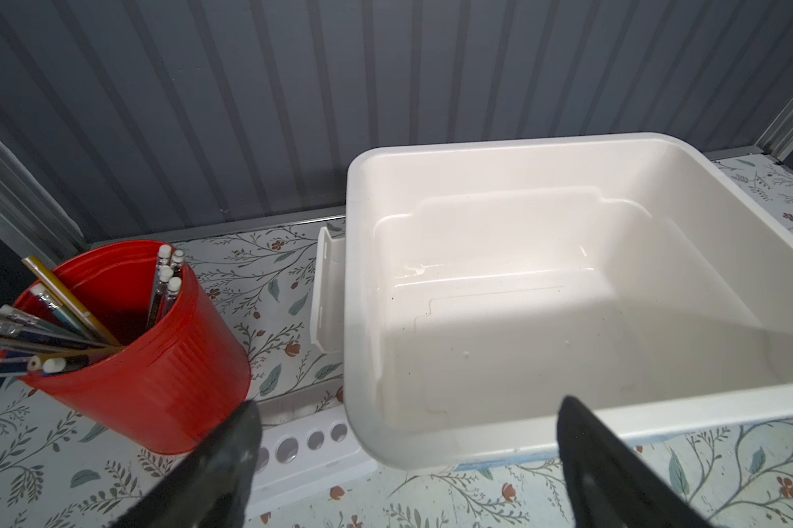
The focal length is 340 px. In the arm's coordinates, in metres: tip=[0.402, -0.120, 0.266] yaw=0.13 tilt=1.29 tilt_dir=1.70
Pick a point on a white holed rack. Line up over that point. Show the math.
White holed rack: pixel (310, 445)
Where the gripper would land: below the image
Gap right in the image ≈ -0.076 m
Gap up in the image ≈ 0.054 m
Image right, in the arm's axes = (cos(yaw), sin(yaw)) = (cos(0.13), sin(0.13)) = (0.992, 0.130)
Image up, in the arm's axes = (-sin(yaw), cos(yaw)) = (-0.130, 0.992)
Move = gap right × image right + gap up × image up = -0.076 × (0.992, 0.130) + 0.054 × (-0.130, 0.992) = (-0.082, 0.044) m
Goal = tip + move = (0.402, -0.120) + (-0.082, 0.044) = (0.320, -0.076) m
Length of the move = √((-0.082)² + 0.044²) = 0.093 m
Lined up to begin with (within 0.02 m)? 0.093 ≥ 0.02, so no
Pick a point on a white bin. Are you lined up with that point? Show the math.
White bin: pixel (357, 287)
Where the gripper would land: below the image
Gap right in the image ≈ -0.029 m
Gap up in the image ≈ 0.099 m
Image right, in the arm's axes = (cos(yaw), sin(yaw)) = (cos(0.13), sin(0.13)) = (0.992, 0.130)
Image up, in the arm's axes = (-sin(yaw), cos(yaw)) = (-0.130, 0.992)
Move = gap right × image right + gap up × image up = -0.029 × (0.992, 0.130) + 0.099 × (-0.130, 0.992) = (-0.042, 0.094) m
Goal = tip + move = (0.402, -0.120) + (-0.042, 0.094) = (0.360, -0.026) m
Length of the move = √((-0.042)² + 0.094²) = 0.103 m
Lined up (within 0.02 m)? 0.103 ≥ 0.02, so no
